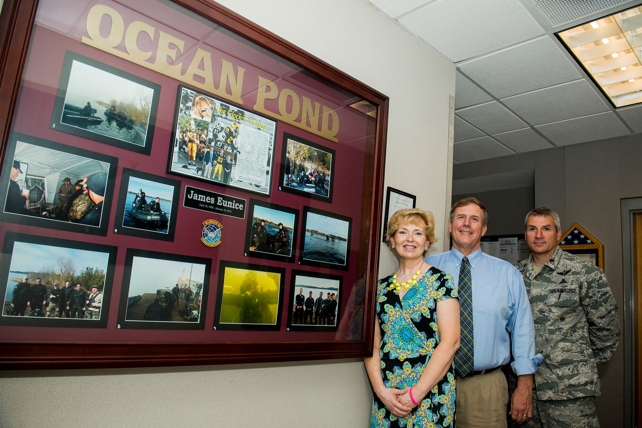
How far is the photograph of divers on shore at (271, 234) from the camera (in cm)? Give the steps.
Edges: (274, 203), (267, 259)
Real size ~ 20.8 cm
Size in pixels = sqrt((274 - 267)**2 + (259 - 203)**2) = 56 px
Focal length ~ 410 px
Depth = focal length * real size / size in pixels = 410 * 20.8 / 56 = 152.3 cm
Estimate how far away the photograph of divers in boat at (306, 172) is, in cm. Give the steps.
Edges: (284, 132), (330, 202)
Real size ~ 34.1 cm
Size in pixels = sqrt((330 - 284)**2 + (202 - 132)**2) = 84 px
Depth = focal length * real size / size in pixels = 410 * 34.1 / 84 = 166.4 cm
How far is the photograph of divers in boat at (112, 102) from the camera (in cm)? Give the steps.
Edges: (58, 87), (156, 114)
Real size ~ 29.5 cm
Size in pixels = sqrt((156 - 58)**2 + (114 - 87)**2) = 102 px
Depth = focal length * real size / size in pixels = 410 * 29.5 / 102 = 118.6 cm
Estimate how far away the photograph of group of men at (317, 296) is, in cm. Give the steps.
Edges: (313, 272), (313, 330)
Real size ~ 23.6 cm
Size in pixels = 330 - 272 = 58 px
Depth = focal length * real size / size in pixels = 410 * 23.6 / 58 = 166.8 cm
